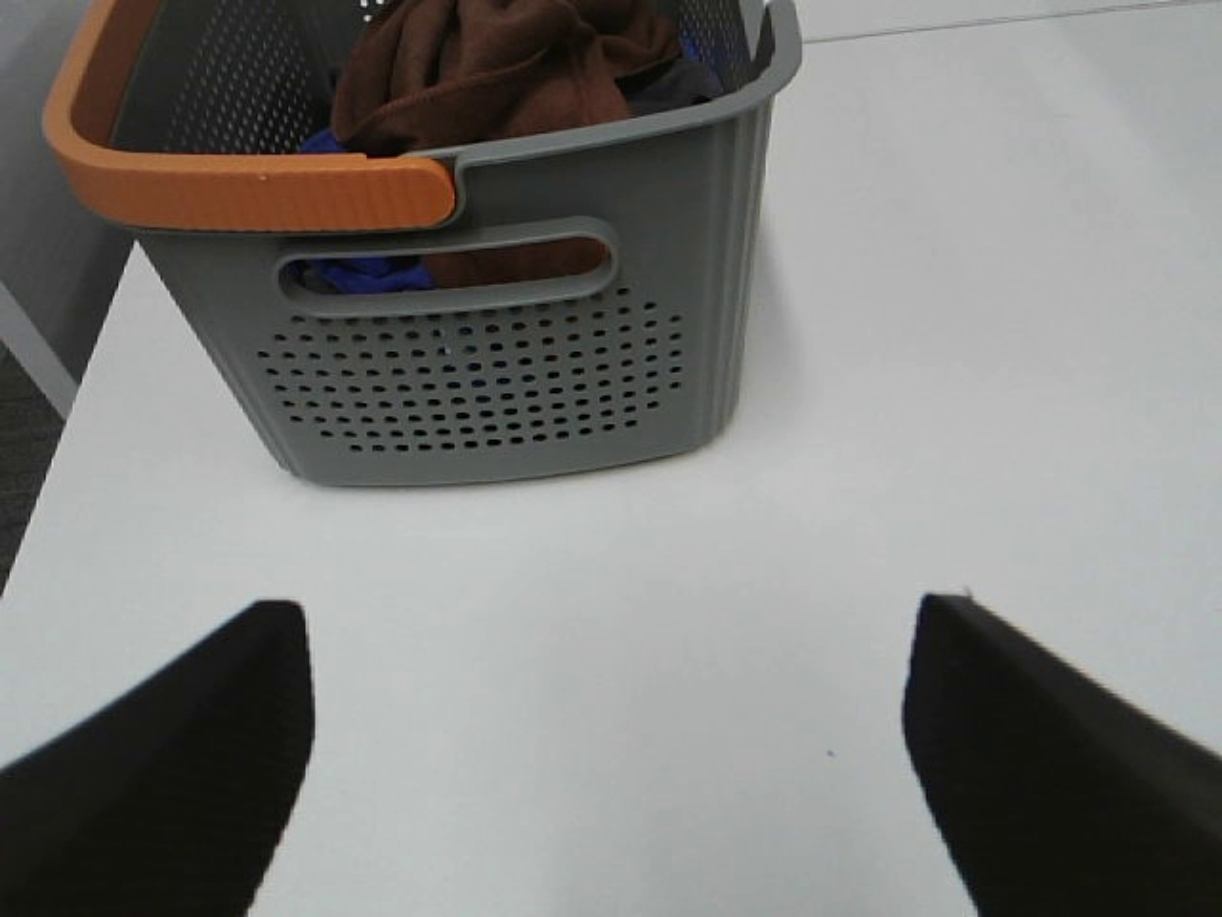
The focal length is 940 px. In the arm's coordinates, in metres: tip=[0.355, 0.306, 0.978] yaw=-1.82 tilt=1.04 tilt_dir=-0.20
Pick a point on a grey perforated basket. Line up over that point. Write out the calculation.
Grey perforated basket: pixel (497, 363)
Spot straight below the gripper: below the image
Error right in the image ≈ -0.053 m
Error up in the image ≈ 0.205 m
Image right, in the arm's axes = (cos(yaw), sin(yaw)) = (cos(-1.82), sin(-1.82)) = (-0.247, -0.969)
Image up, in the arm's axes = (-sin(yaw), cos(yaw)) = (0.969, -0.247)
Move = error right × image right + error up × image up = -0.053 × (-0.247, -0.969) + 0.205 × (0.969, -0.247) = (0.212, 0.001) m
Goal = tip + move = (0.355, 0.306) + (0.212, 0.001) = (0.567, 0.307) m
Length of the move = √(0.212² + 0.001²) = 0.212 m
Lined up to begin with (within 0.02 m)? 0.212 ≥ 0.02, so no
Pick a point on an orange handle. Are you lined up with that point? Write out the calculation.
Orange handle: pixel (228, 182)
Spot straight below the gripper: below the image
Error right in the image ≈ -0.124 m
Error up in the image ≈ 0.196 m
Image right, in the arm's axes = (cos(yaw), sin(yaw)) = (cos(-1.82), sin(-1.82)) = (-0.247, -0.969)
Image up, in the arm's axes = (-sin(yaw), cos(yaw)) = (0.969, -0.247)
Move = error right × image right + error up × image up = -0.124 × (-0.247, -0.969) + 0.196 × (0.969, -0.247) = (0.221, 0.072) m
Goal = tip + move = (0.355, 0.306) + (0.221, 0.072) = (0.576, 0.378) m
Length of the move = √(0.221² + 0.072²) = 0.232 m
Lined up (within 0.02 m)? 0.232 ≥ 0.02, so no
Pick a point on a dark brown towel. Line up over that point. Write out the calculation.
Dark brown towel: pixel (501, 67)
Spot straight below the gripper: below the image
Error right in the image ≈ -0.053 m
Error up in the image ≈ 0.330 m
Image right, in the arm's axes = (cos(yaw), sin(yaw)) = (cos(-1.82), sin(-1.82)) = (-0.247, -0.969)
Image up, in the arm's axes = (-sin(yaw), cos(yaw)) = (0.969, -0.247)
Move = error right × image right + error up × image up = -0.053 × (-0.247, -0.969) + 0.330 × (0.969, -0.247) = (0.333, -0.030) m
Goal = tip + move = (0.355, 0.306) + (0.333, -0.030) = (0.688, 0.276) m
Length of the move = √(0.333² + (-0.030)²) = 0.334 m
Lined up to begin with (within 0.02 m)? 0.334 ≥ 0.02, so no
